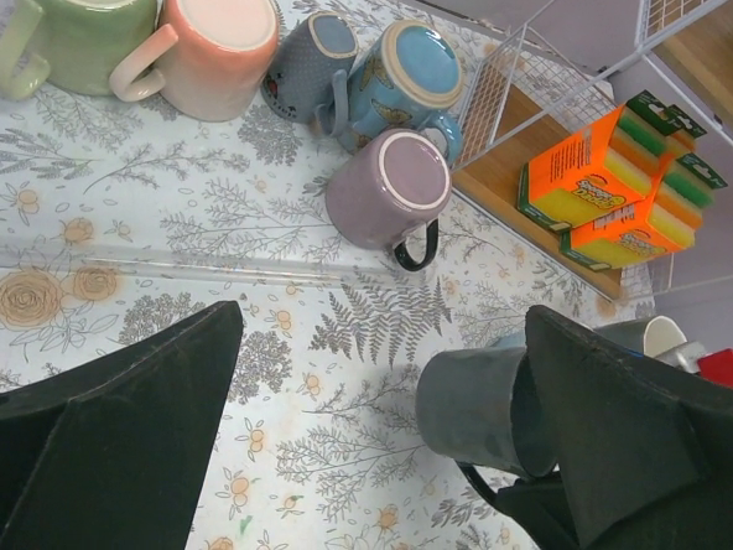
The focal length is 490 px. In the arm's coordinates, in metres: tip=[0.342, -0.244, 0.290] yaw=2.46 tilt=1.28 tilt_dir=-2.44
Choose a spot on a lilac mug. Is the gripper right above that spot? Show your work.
Lilac mug: pixel (391, 190)
Where the gripper would land: (194, 382)
Error right in the image ≈ 0.111 m
Error up in the image ≈ 0.148 m
Image right, in the arm's axes = (cos(yaw), sin(yaw)) = (cos(2.46), sin(2.46)) = (-0.777, 0.630)
Image up, in the arm's axes = (-sin(yaw), cos(yaw)) = (-0.630, -0.777)
Move = error right × image right + error up × image up = 0.111 × (-0.777, 0.630) + 0.148 × (-0.630, -0.777) = (-0.179, -0.045) m
New position = tip + move = (0.342, -0.244) + (-0.179, -0.045) = (0.163, -0.289) m
Length of the move = √((-0.179)² + (-0.045)²) = 0.185 m
Lined up (within 0.02 m)? 0.185 ≥ 0.02, so no
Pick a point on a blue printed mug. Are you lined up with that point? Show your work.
Blue printed mug: pixel (405, 82)
Where the gripper would land: (194, 382)
Error right in the image ≈ 0.106 m
Error up in the image ≈ 0.231 m
Image right, in the arm's axes = (cos(yaw), sin(yaw)) = (cos(2.46), sin(2.46)) = (-0.777, 0.630)
Image up, in the arm's axes = (-sin(yaw), cos(yaw)) = (-0.630, -0.777)
Move = error right × image right + error up × image up = 0.106 × (-0.777, 0.630) + 0.231 × (-0.630, -0.777) = (-0.228, -0.113) m
New position = tip + move = (0.342, -0.244) + (-0.228, -0.113) = (0.114, -0.357) m
Length of the move = √((-0.228)² + (-0.113)²) = 0.254 m
Lined up (within 0.02 m)? 0.254 ≥ 0.02, so no
